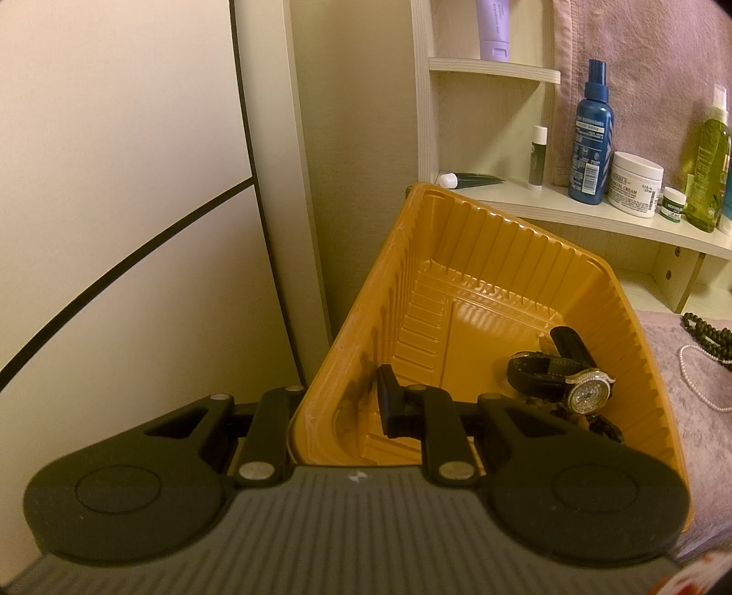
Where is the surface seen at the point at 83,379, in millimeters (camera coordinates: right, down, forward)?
(-240, 71, 210)

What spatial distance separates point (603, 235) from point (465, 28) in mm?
303

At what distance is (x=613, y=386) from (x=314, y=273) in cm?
39.0

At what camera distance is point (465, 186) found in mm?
322

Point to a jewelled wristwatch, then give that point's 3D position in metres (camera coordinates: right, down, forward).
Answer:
(588, 389), at (0.138, 0.059, 0.174)

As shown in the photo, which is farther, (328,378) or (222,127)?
(222,127)

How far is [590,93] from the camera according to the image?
0.780 ft

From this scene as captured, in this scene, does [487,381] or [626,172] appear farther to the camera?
[626,172]

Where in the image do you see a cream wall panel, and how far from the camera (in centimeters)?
(114,137), 20.4 centimeters

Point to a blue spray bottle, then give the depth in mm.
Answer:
(590, 137), 257 mm

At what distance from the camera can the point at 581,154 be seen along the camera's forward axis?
0.274 metres

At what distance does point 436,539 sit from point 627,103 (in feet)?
1.392

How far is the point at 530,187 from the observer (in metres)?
0.321

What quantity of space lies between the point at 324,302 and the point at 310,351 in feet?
0.330

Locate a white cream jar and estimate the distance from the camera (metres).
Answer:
(636, 183), 0.255 metres

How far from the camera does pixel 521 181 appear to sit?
0.345 meters

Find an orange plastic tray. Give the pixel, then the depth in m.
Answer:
(485, 256), 0.297 m

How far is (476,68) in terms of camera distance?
9.01 inches

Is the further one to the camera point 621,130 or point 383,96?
point 383,96

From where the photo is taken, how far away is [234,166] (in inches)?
14.09

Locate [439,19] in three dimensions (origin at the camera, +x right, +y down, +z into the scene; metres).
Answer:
(0.079, -0.296, 0.275)

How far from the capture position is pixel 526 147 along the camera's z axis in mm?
333
